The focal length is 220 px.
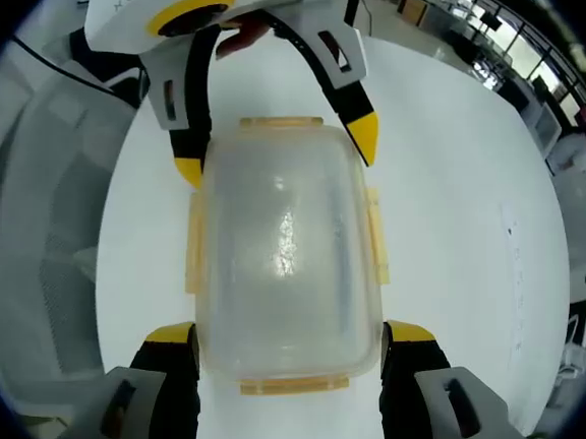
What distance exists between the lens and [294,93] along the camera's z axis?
0.850ft

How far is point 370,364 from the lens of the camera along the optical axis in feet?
0.332

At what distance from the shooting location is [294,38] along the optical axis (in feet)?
0.265

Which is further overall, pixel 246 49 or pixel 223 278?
pixel 246 49

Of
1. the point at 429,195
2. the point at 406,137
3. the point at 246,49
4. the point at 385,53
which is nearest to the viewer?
the point at 429,195

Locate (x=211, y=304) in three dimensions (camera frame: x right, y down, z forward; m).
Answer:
(-0.048, 0.050, 0.113)

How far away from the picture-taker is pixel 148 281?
17.2 cm

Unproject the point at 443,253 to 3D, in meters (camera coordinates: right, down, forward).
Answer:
(0.173, 0.038, 0.202)

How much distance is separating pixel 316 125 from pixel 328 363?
0.161m

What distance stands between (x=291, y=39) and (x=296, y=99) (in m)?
0.185

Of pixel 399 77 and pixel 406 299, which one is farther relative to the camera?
pixel 399 77

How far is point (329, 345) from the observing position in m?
0.107

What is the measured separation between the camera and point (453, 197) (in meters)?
0.227

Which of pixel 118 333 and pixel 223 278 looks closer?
pixel 223 278

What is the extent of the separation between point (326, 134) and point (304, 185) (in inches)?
1.77

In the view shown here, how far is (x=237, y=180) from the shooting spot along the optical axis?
14.1 centimetres

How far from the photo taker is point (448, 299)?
18.5cm

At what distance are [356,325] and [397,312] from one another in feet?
0.327

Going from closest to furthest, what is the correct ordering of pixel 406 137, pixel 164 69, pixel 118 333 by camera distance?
pixel 164 69 → pixel 118 333 → pixel 406 137

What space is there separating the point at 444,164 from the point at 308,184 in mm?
235

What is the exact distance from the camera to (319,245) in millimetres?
129

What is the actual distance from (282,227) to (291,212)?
1.1 centimetres

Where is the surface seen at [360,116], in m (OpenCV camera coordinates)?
(0.040, -0.060, 0.111)
